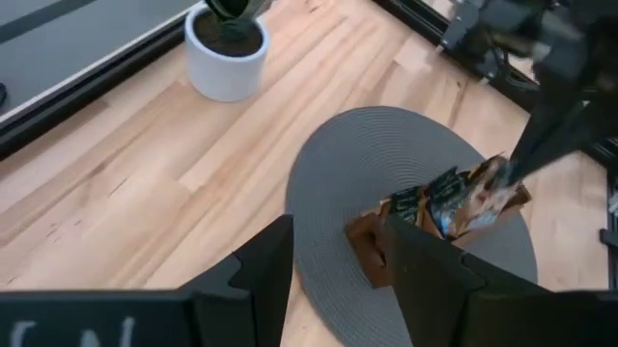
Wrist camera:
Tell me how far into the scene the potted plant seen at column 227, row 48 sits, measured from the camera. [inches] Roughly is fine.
14 inches.
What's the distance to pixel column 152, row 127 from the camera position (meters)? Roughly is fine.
0.36 meters.
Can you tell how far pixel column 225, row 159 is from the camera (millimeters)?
368 millimeters.
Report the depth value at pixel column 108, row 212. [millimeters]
303 millimeters.
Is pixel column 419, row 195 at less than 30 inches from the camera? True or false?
True.
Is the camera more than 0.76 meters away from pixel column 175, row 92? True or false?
False.
